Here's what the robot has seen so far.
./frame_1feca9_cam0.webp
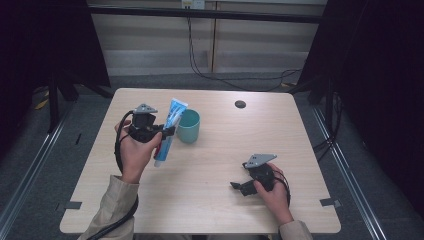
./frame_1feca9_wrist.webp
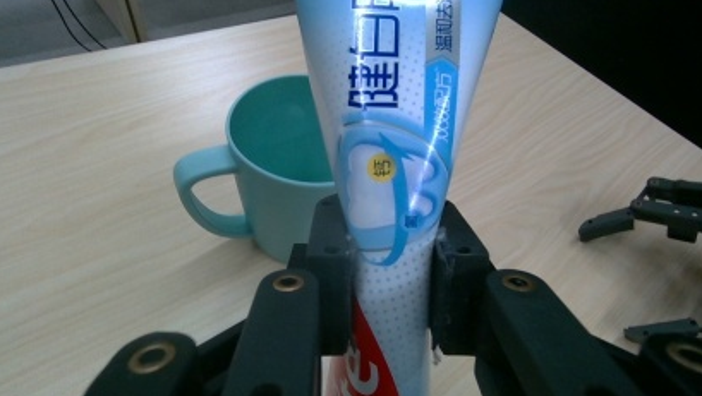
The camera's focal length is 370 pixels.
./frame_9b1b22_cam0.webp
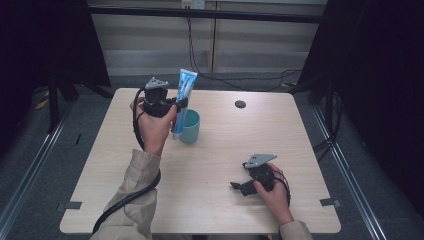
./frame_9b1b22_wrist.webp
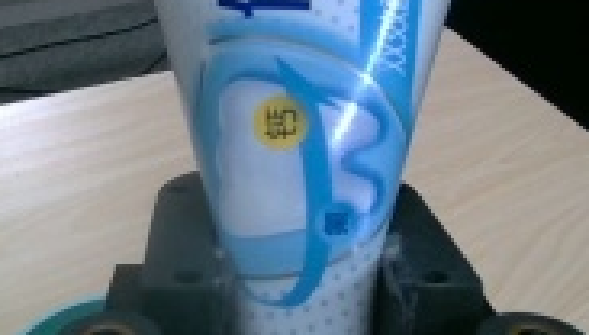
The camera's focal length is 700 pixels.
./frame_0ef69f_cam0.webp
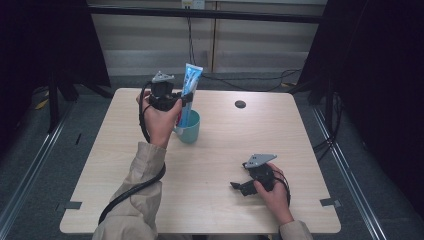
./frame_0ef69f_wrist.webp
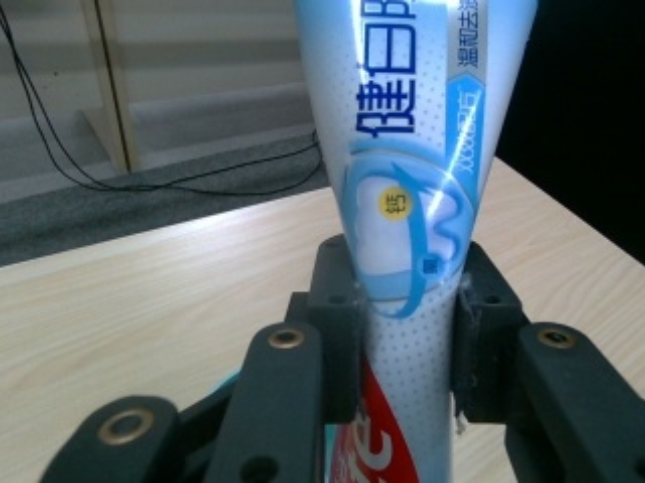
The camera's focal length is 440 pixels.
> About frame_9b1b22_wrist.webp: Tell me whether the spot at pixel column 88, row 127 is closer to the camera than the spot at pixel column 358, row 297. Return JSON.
{"result": false}
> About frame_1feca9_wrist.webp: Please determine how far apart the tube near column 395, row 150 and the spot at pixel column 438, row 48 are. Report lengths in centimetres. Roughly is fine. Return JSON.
{"result_cm": 2}
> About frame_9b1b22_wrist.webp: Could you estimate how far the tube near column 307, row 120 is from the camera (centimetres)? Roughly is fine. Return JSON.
{"result_cm": 8}
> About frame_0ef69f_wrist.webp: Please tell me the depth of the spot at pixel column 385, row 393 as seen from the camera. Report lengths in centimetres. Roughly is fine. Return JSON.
{"result_cm": 9}
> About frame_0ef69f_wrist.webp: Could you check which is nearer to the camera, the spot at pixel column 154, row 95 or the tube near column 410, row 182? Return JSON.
{"result": "tube near column 410, row 182"}
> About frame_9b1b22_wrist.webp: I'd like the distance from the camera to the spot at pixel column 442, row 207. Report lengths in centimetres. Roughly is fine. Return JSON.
{"result_cm": 46}
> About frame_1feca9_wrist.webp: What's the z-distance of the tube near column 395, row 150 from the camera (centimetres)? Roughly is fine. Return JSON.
{"result_cm": 8}
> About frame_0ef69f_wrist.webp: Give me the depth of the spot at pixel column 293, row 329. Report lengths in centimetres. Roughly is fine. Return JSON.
{"result_cm": 8}
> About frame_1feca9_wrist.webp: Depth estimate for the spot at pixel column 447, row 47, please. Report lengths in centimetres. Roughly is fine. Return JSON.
{"result_cm": 8}
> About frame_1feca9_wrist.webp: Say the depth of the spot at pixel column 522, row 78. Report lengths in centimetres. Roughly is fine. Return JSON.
{"result_cm": 46}
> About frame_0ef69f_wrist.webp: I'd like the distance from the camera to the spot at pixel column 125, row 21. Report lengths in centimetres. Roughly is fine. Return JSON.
{"result_cm": 125}
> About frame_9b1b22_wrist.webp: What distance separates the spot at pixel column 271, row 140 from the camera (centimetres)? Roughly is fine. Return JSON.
{"result_cm": 8}
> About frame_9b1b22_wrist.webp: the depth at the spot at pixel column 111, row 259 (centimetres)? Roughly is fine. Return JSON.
{"result_cm": 35}
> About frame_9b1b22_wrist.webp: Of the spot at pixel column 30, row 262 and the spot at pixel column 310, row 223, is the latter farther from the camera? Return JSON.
{"result": false}
